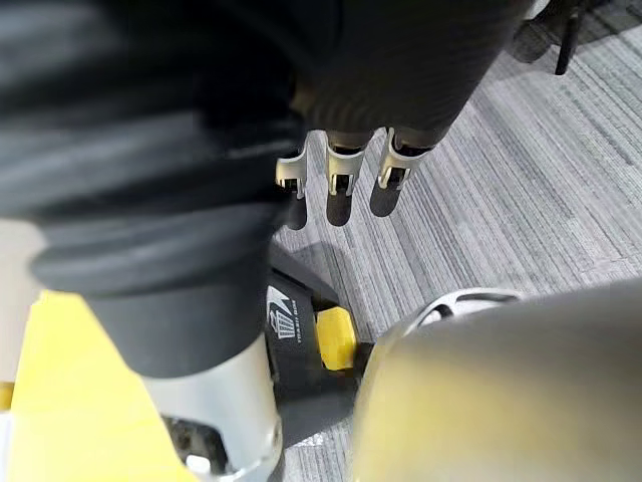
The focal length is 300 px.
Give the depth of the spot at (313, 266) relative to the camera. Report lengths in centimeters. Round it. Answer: 71 cm.
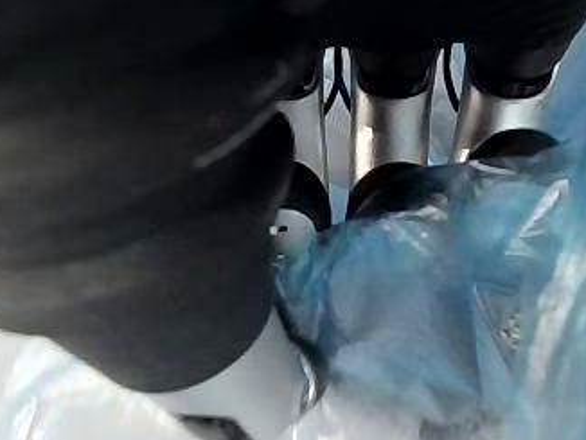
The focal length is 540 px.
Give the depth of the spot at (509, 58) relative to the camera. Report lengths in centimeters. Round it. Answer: 11 cm.
